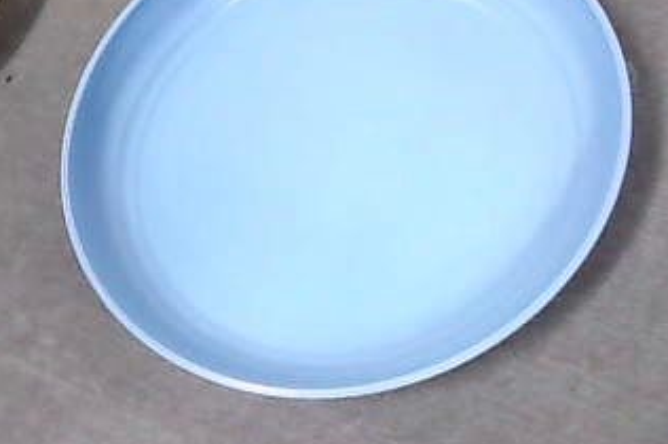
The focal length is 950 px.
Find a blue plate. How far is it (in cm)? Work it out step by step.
Location: (347, 136)
Opposite edges: (64, 145), (626, 145)
Size in the image = 626 − 64 = 562 px
Physical size ≈ 19.6 cm
Distance from the camera = focal length × physical size / size in the image = 950 × 19.6 / 562 = 33.1 cm
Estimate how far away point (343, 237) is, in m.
0.339
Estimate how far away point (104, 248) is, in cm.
34.6
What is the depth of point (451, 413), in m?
0.313
